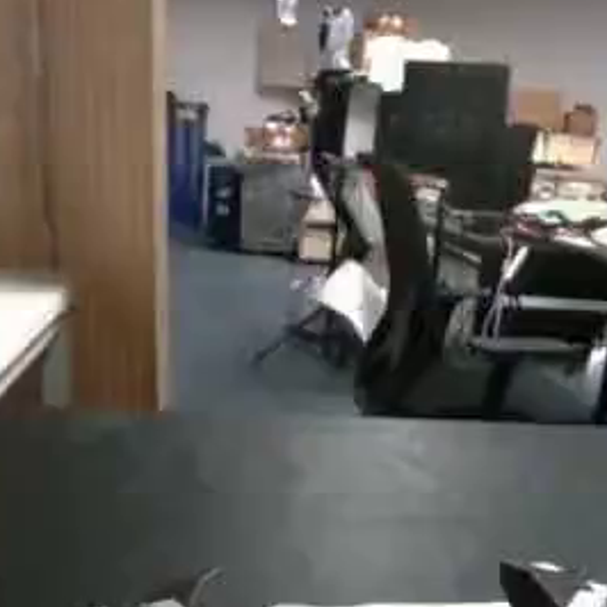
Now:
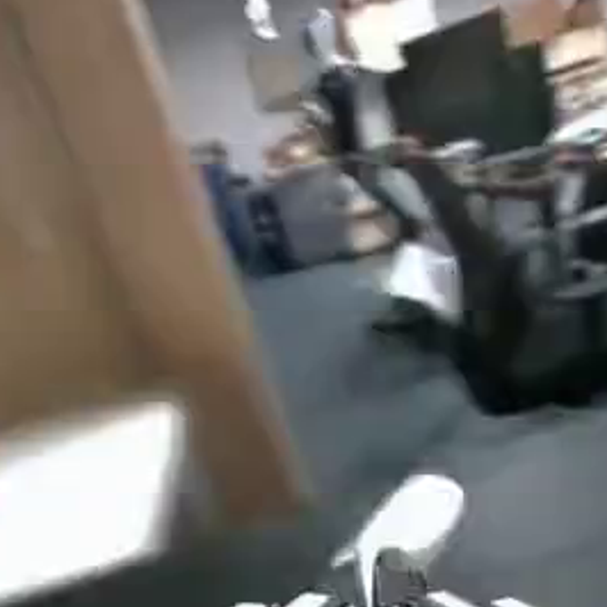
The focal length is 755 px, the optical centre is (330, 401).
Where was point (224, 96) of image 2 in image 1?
[226, 66]
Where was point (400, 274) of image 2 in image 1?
[333, 286]
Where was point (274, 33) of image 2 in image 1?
[294, 20]
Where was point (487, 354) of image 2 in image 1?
[387, 384]
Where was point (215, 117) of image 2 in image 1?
[212, 83]
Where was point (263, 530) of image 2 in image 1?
[106, 419]
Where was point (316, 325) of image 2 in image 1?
[236, 309]
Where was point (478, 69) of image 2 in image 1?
[473, 121]
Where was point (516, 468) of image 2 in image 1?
[385, 441]
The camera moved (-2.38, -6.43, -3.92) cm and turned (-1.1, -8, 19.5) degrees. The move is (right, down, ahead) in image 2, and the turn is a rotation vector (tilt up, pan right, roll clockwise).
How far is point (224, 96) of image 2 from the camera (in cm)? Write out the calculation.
Same point in image 1: (226, 66)
Lens distortion: small
Without the rotation = (226, 66) rotated by (1.1, 8, -19.5) degrees = (223, 91)
Parallax in y = 91 - 96 = -5 px, too small to triangulate
Estimated depth ≈ 594.9 cm
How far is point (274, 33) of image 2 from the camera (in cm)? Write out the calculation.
Same point in image 1: (294, 20)
Lens distortion: small
Without the rotation = (294, 20) rotated by (1.1, 8, -19.5) degrees = (270, 22)
Parallax in y = 22 - 33 = -11 px
Pixels from centre = 22 - 401 = -379 px
Depth = (focal length · move down - pixels from centre · move ahead) / parallax = (755 · (-6.43) - (-379) · (-3.92)) / (-11) = (-4854.65 - 1485.68) / (-11) = -6340.33 / (-11) = 576.4 cm
